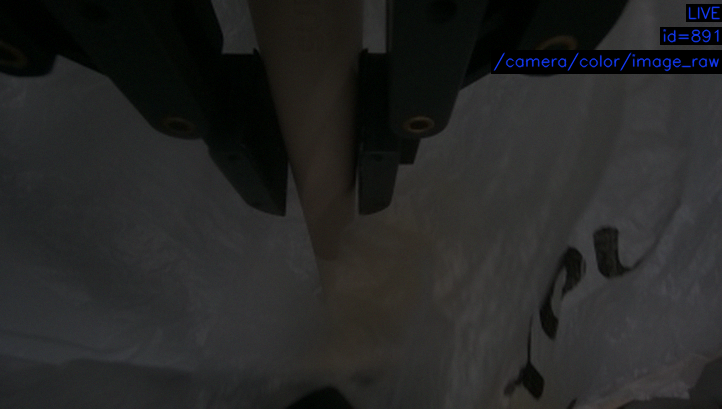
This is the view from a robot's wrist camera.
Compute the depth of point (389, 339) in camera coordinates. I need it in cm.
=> 22.1 centimeters
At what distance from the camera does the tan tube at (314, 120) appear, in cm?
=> 7.6 centimeters
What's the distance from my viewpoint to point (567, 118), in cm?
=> 15.7 centimeters
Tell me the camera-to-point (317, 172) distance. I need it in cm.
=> 9.0 centimeters
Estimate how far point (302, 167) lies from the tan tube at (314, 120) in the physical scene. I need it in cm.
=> 1.7 centimeters
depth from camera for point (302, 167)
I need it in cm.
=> 9.0 centimeters
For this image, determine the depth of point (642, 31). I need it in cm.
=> 13.6 centimeters
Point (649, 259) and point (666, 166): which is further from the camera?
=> point (649, 259)
